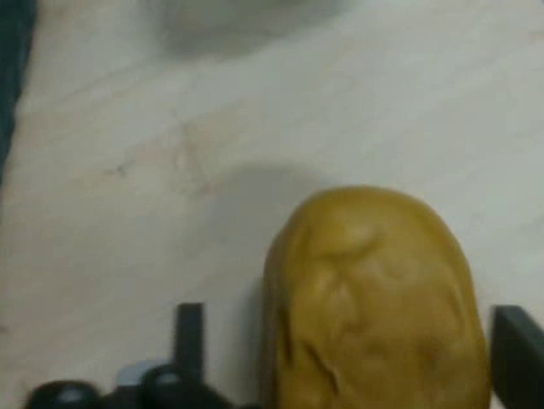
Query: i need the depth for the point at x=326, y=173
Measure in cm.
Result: Relative to the camera, the point at x=326, y=173 sits at a depth of 23.8 centimeters.
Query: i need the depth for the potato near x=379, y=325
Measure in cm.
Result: Relative to the camera, the potato near x=379, y=325 sits at a depth of 17.4 centimeters.
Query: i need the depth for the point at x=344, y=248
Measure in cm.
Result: Relative to the camera, the point at x=344, y=248 sits at a depth of 18.0 centimeters.
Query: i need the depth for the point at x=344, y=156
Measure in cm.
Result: Relative to the camera, the point at x=344, y=156 sits at a depth of 24.0 centimeters.
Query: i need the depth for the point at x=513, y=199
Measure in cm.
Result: Relative to the camera, the point at x=513, y=199 sits at a depth of 24.1 centimeters.
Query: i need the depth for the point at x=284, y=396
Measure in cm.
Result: Relative to the camera, the point at x=284, y=396 sits at a depth of 17.4 centimeters.
